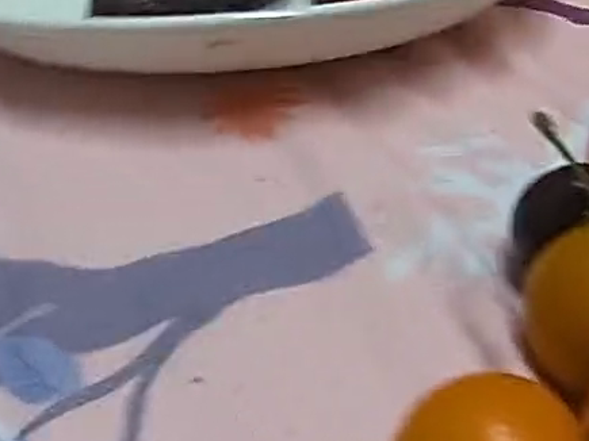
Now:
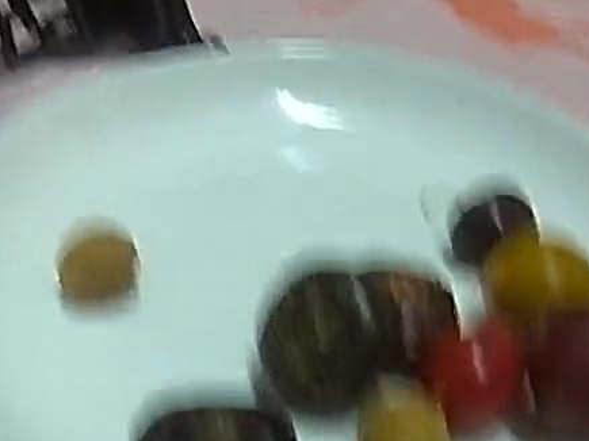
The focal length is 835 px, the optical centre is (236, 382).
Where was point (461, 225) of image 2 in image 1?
out of view
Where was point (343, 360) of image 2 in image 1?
out of view
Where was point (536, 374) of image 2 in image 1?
out of view
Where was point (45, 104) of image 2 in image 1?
out of view
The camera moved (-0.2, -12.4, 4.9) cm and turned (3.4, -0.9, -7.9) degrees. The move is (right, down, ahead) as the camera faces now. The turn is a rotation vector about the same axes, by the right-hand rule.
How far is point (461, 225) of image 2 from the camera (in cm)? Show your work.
Match in image 1: out of view, so can't triangulate
Estimated depth ≈ 27.2 cm
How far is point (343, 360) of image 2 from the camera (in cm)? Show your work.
Match in image 1: out of view, so can't triangulate
Estimated depth ≈ 21.6 cm
